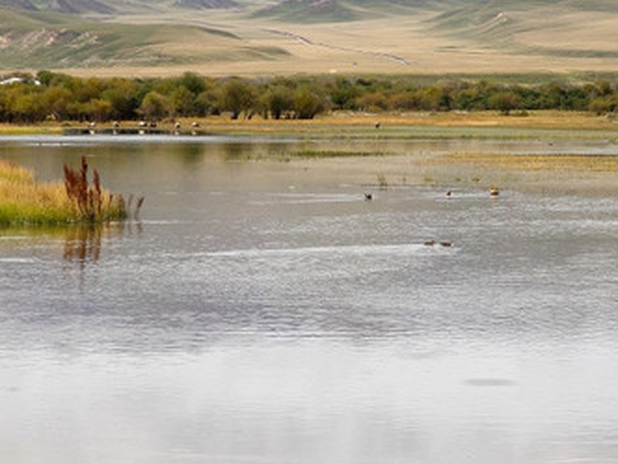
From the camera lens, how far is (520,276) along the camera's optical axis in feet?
97.3

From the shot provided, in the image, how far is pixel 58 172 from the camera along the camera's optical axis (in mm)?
60993

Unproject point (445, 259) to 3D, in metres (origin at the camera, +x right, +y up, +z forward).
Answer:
(2.69, -0.55, 32.45)

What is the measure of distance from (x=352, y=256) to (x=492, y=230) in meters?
6.77

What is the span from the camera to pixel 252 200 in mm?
48907

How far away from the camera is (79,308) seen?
25723mm

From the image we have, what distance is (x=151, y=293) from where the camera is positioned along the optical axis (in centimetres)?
2751

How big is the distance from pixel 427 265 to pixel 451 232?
24.5ft

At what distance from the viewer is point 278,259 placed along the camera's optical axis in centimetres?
3263

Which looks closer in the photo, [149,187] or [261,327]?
[261,327]

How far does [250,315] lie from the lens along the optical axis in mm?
24724

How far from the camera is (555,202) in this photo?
158 ft

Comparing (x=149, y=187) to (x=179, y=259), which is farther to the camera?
(x=149, y=187)

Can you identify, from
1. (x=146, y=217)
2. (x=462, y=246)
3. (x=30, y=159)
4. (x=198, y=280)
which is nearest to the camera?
(x=198, y=280)

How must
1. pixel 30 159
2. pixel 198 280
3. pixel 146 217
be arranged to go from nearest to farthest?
1. pixel 198 280
2. pixel 146 217
3. pixel 30 159

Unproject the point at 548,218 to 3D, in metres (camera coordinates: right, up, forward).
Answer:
(6.14, 0.33, 42.32)

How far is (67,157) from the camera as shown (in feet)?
242

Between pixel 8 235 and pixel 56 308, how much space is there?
12.8m

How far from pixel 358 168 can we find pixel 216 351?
45.0 meters

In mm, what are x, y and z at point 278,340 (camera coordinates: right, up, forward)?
(-415, -1463, 22455)

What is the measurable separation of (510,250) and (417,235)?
402 centimetres

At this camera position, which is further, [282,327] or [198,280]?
[198,280]

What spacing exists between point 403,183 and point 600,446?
40683 millimetres
